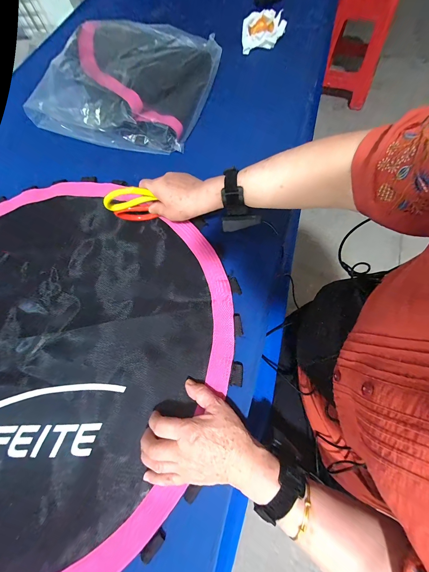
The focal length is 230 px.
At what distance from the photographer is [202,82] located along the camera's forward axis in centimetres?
64.5

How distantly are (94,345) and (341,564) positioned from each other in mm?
433

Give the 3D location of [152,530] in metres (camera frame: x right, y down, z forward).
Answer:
(-0.082, 0.322, 0.308)

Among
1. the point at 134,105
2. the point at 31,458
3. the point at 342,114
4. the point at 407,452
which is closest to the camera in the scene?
the point at 407,452

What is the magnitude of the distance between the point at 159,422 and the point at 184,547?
36.9 centimetres

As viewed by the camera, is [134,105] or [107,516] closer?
[107,516]

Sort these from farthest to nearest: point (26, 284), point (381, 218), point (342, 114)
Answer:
point (342, 114) → point (26, 284) → point (381, 218)

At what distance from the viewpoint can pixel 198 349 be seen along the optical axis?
0.41 m

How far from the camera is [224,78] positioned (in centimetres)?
70.2

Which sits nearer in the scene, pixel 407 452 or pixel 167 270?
pixel 407 452

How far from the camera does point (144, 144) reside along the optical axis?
0.60 m

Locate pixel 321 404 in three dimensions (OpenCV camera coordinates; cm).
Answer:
(17.3, 19.2, 37.8)

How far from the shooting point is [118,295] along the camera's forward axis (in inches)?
17.58

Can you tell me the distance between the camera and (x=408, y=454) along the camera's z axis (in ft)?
0.58

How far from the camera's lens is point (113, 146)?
23.40 inches

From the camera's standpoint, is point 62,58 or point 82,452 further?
point 62,58

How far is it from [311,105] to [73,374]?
3.219 ft

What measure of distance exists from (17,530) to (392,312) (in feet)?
1.79

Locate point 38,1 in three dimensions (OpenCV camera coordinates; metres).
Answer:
(-0.897, -1.450, 1.191)

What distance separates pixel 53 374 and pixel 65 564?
245mm

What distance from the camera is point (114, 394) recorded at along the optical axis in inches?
15.05

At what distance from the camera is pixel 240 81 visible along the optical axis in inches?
29.04

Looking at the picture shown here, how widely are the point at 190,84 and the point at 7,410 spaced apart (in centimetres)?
82.4
